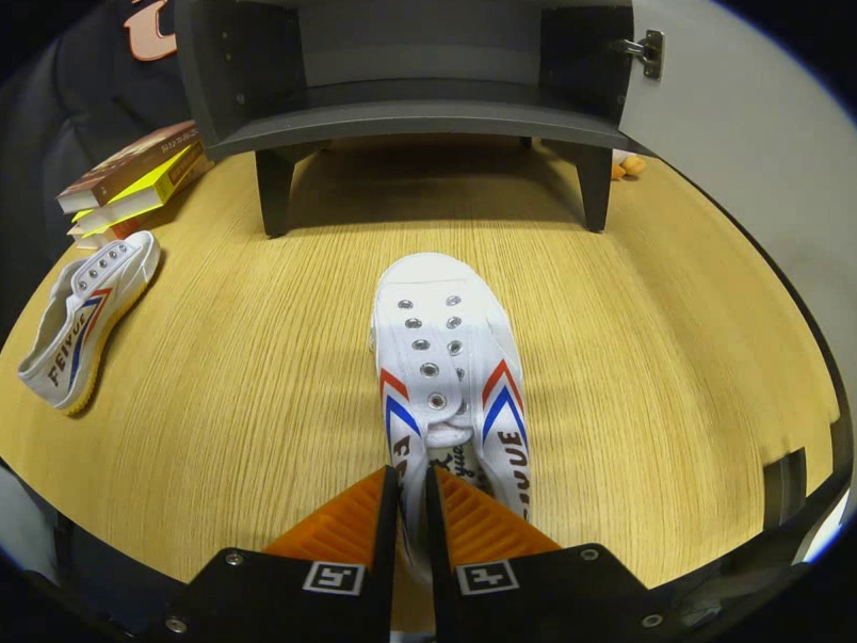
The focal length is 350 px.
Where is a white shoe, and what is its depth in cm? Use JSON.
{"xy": [450, 382], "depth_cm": 15.1}
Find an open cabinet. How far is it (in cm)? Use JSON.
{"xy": [416, 115], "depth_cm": 20.2}
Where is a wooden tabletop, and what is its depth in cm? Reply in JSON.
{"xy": [660, 359], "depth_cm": 20.9}
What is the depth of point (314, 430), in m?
0.188
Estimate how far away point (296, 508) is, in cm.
15.9
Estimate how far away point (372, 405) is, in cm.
19.8
